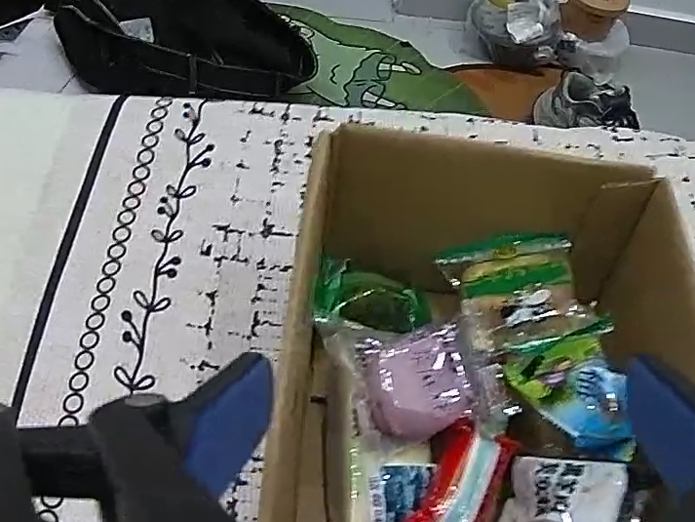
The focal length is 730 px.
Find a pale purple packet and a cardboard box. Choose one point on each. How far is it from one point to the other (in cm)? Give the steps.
Pale purple packet: pixel (419, 379), depth ≈ 25.8 cm
Cardboard box: pixel (392, 198), depth ≈ 32.3 cm
Offset in the image plane ≈ 6.7 cm
Depth offset = 32.3 - 25.8 = 6.5 cm
Total distance = √(offset in the image plane² + depth offset²) = √(6.7² + 6.5²) = 9.3 cm
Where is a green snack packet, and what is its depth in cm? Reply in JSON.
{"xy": [349, 296], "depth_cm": 31.2}
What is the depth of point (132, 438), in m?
0.085
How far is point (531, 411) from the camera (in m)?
0.282
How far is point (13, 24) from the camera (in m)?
0.948
